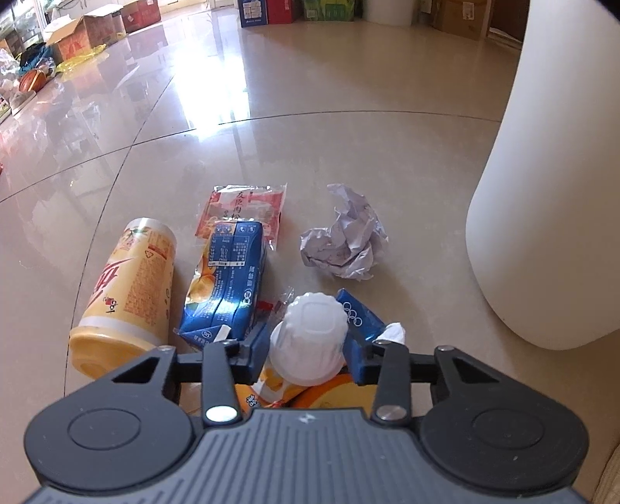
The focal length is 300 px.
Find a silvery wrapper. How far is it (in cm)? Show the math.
Position in the image: (345, 249)
Endpoints: (328, 271), (366, 200)
Size in pixels = √((366 − 328)² + (271 − 200)²) = 81 px
True size ≈ 7.0 cm
Depth = focal length × true size / size in pixels = 300 × 7.0 / 81 = 25.9 cm
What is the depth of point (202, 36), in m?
0.793
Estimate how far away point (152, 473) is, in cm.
3.8
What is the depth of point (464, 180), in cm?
33.4
